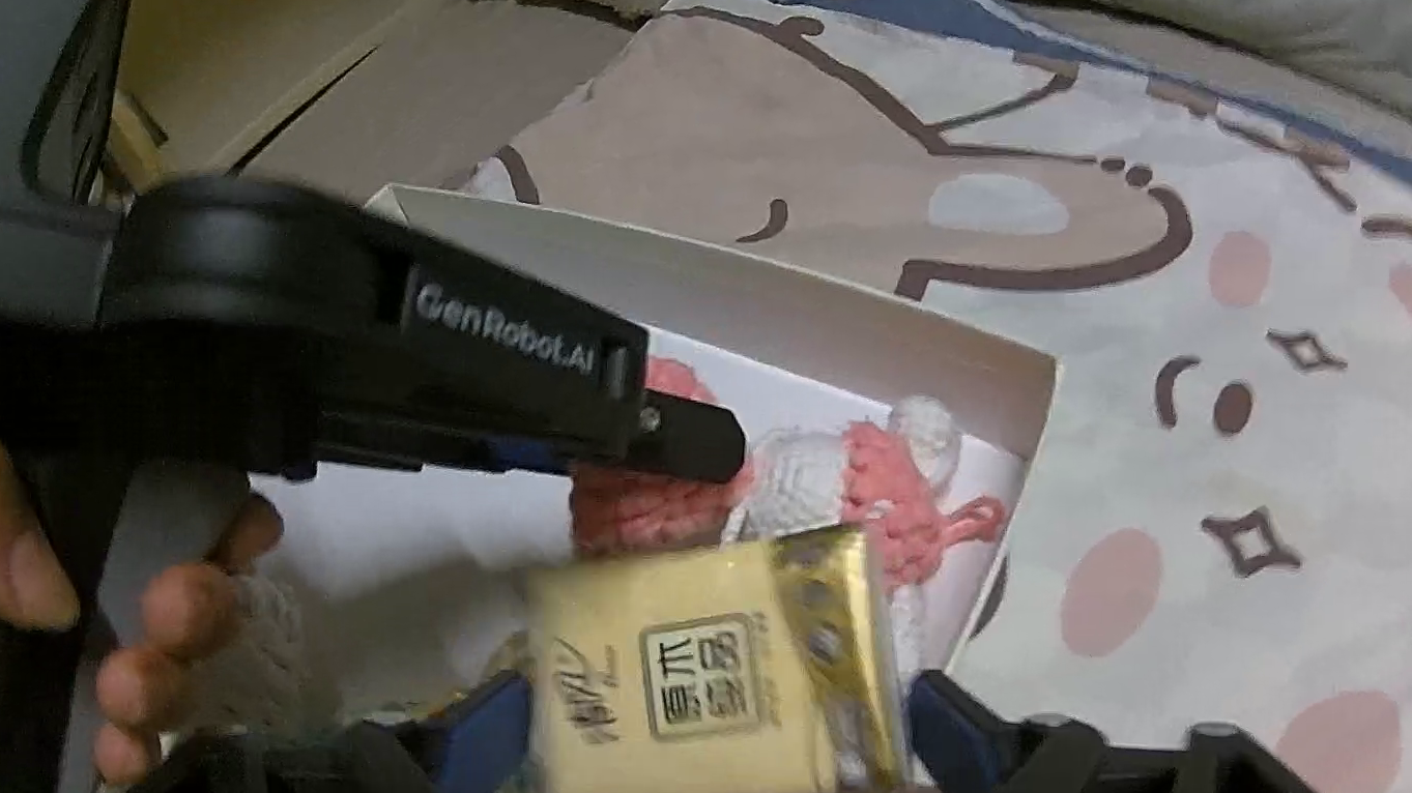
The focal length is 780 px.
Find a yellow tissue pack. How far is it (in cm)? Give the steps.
Position in the image: (695, 677)
Edge pixels: (537, 704), (891, 654)
Size in pixels = sqrt((891 - 537)**2 + (704 - 654)**2) = 358 px
Physical size ~ 5.8 cm
Depth = focal length * physical size / size in pixels = 780 * 5.8 / 358 = 12.6 cm
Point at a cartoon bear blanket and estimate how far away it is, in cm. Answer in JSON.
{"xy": [1276, 523], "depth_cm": 20.8}
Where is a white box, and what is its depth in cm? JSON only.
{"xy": [401, 569], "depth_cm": 26.4}
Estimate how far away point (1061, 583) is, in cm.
22.1
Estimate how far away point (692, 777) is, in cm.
12.0
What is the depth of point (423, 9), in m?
0.611
